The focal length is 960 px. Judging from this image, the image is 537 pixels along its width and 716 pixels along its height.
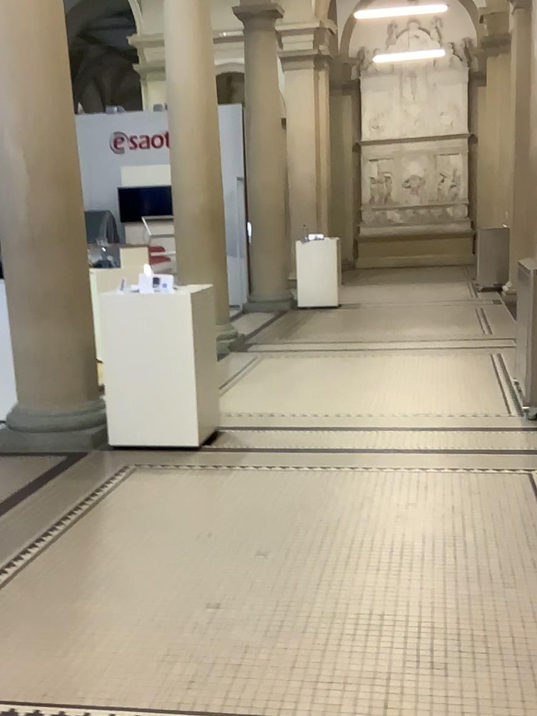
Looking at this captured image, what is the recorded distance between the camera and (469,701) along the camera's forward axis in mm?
2838

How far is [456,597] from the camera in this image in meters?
3.61

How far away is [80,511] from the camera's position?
190 inches

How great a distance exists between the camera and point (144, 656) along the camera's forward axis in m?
3.22

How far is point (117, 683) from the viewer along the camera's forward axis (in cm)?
304

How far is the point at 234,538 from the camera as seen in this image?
171 inches

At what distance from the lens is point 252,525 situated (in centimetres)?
451

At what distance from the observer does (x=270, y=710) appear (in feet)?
9.30
